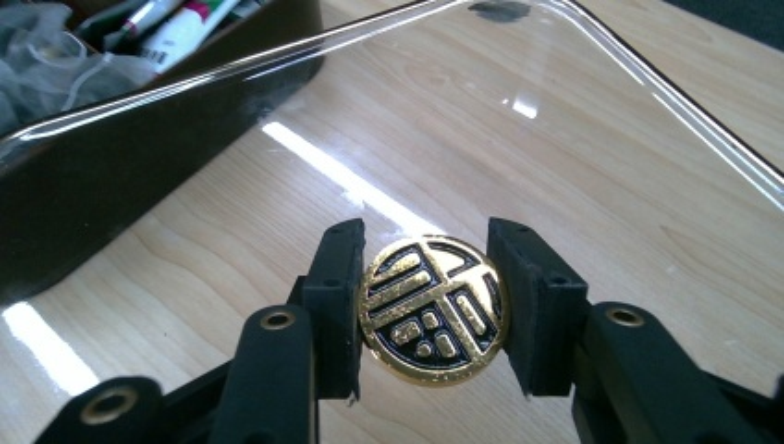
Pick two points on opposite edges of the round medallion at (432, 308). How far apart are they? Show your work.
Real size ≈ 3.2 cm
Edge pixels: (432, 235), (432, 383)
Apparent size = 383 - 235 = 148 px
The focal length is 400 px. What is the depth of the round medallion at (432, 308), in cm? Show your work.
Depth = focal length * real size / apparent size = 400 * 3.2 / 148 = 8.6 cm
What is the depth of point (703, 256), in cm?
21.1
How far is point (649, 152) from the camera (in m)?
0.241
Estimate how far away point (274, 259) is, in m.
0.203
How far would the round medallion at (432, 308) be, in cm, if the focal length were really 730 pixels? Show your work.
Depth = focal length * real size / apparent size = 730 * 3.2 / 148 = 15.8 cm
